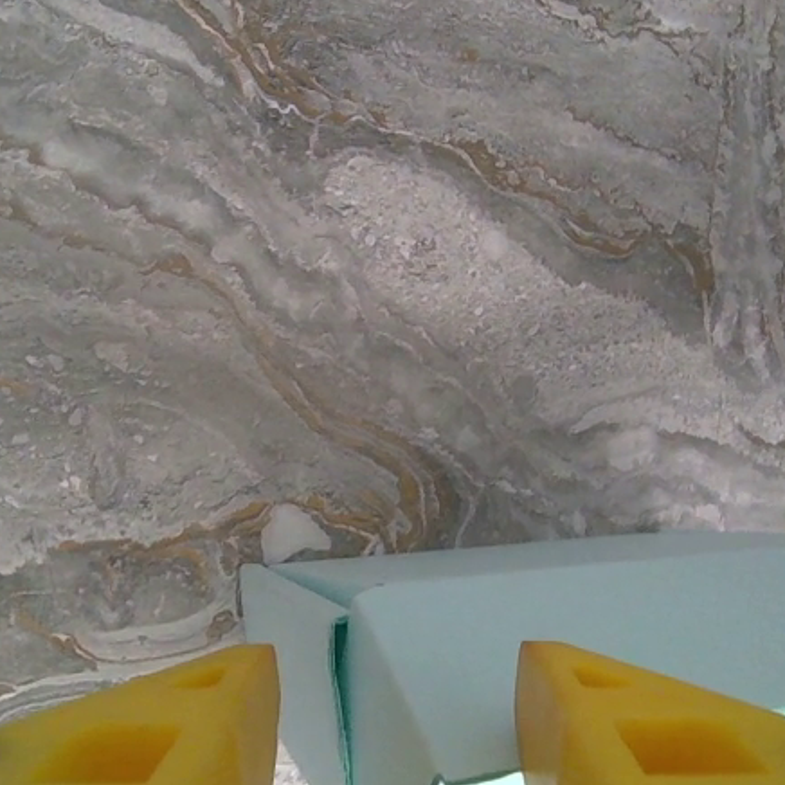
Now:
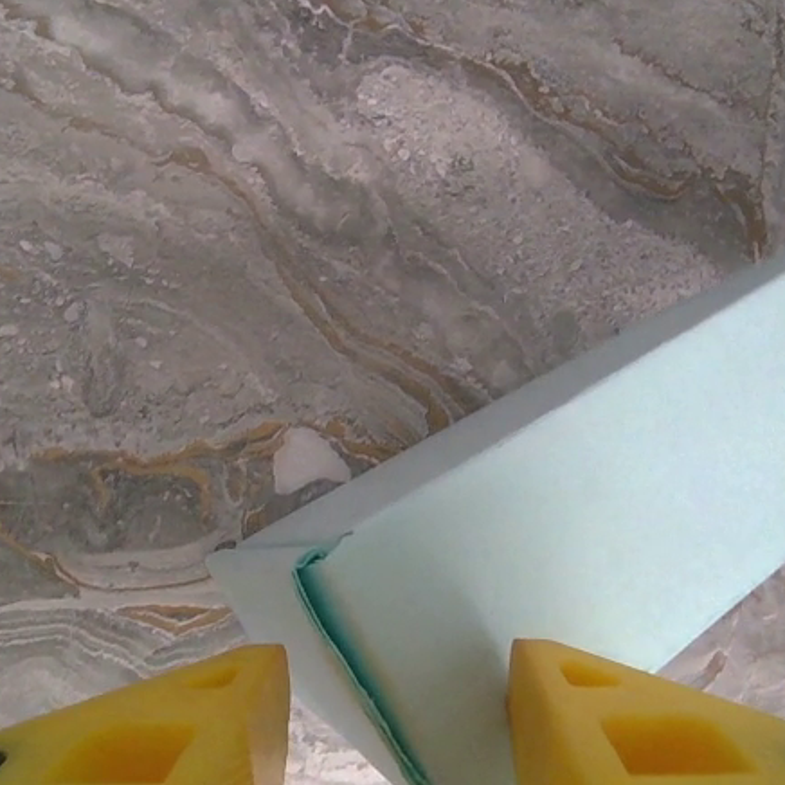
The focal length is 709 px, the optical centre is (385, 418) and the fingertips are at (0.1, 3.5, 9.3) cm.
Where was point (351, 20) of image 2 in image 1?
[317, 116]
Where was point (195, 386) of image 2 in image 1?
[188, 474]
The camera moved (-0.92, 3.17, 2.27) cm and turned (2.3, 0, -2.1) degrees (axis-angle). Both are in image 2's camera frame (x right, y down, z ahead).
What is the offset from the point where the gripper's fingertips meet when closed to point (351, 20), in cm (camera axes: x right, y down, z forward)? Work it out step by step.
Match in image 1: (317, 116)
Lens distortion: small
Without the rotation = (317, 116) rotated by (-2.3, 0, 2.1) degrees = (329, 147)
Parallax in y = 147 - 20 = 127 px
Pixels from centre = 147 - 418 = -271 px
Depth = (focal length · move down - pixels from centre · move ahead) / parallax = (709 · 3.17 - (-271) · 2.27) / 127 = (2247.53 - (-615.17)) / 127 = 2862.7 / 127 = 22.5 cm
Right of the camera ≈ -1.1 cm
Down from the camera ≈ -12.8 cm
Offset = (right, down, depth) - fingertips = (-1.1, -12.8, 22.5) - (0.1, 3.5, 9.3) = (-1.2, -16.3, 13.2) cm
Between the fingers? no
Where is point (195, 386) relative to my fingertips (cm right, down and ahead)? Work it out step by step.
Match in image 1: (188, 474)
Lens distortion: small
Without the rotation = (188, 474) rotated by (-2.3, 0, 2.1) degrees = (185, 495)
Parallax in y = 495 - 386 = 109 px
Pixels from centre = 495 - 418 = 77 px
Depth = (focal length · move down - pixels from centre · move ahead) / parallax = (709 · 3.17 - 77 · 2.27) / 109 = (2247.53 - 174.79) / 109 = 2072.74 / 109 = 19.0 cm
Right of the camera = (x - centre x) · depth / focal length = (195 - 385) · 19.0 / 709 = -5.1 cm
Down from the camera = (y - centre y) · depth / focal length = (386 - 418) · 19.0 / 709 = -0.9 cm
Offset = (right, down, depth) - fingertips = (-5.1, -0.9, 19.0) - (0.1, 3.5, 9.3) = (-5.2, -4.4, 9.7) cm
Between the fingers? no
